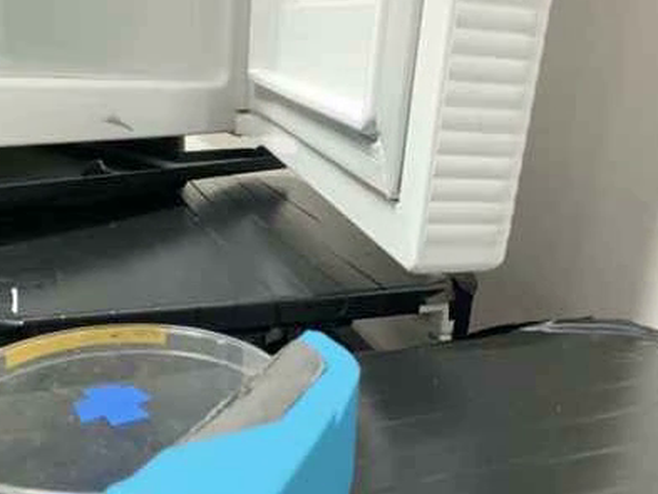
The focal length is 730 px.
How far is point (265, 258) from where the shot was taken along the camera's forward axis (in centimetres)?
36.4

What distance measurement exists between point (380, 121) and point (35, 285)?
16.1 centimetres

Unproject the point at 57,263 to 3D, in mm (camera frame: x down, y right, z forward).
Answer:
(8, -124, 334)

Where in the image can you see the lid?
(37,402)

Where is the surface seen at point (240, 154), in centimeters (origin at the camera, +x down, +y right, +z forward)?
(-6.6, -6.4, 52.6)

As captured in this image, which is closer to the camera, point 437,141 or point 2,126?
point 437,141

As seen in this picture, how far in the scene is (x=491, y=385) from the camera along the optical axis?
0.231 metres

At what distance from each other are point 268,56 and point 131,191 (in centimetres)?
12.0

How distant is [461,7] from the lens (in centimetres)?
22.3

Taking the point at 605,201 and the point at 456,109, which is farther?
the point at 605,201

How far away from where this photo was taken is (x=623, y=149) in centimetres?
32.5

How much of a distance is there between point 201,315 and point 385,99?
114mm

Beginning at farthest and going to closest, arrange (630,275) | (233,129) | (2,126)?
(233,129), (2,126), (630,275)

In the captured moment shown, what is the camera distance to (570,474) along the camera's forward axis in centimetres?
18.8

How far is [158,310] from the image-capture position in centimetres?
29.0

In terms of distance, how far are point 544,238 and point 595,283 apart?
0.040 metres

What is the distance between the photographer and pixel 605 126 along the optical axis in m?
0.334

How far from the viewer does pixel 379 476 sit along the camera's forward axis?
0.181m
